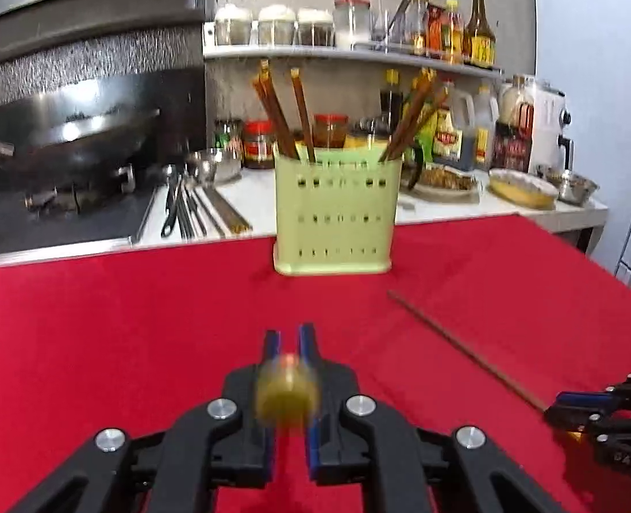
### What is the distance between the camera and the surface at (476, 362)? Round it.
Approximately 28 cm

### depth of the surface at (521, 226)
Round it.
Approximately 56 cm

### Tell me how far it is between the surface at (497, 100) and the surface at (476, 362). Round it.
Approximately 88 cm

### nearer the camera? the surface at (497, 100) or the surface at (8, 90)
The surface at (8, 90)

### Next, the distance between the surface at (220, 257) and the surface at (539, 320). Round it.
Approximately 39 cm

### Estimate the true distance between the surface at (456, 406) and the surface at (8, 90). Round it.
Approximately 106 cm

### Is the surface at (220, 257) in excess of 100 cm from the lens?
No

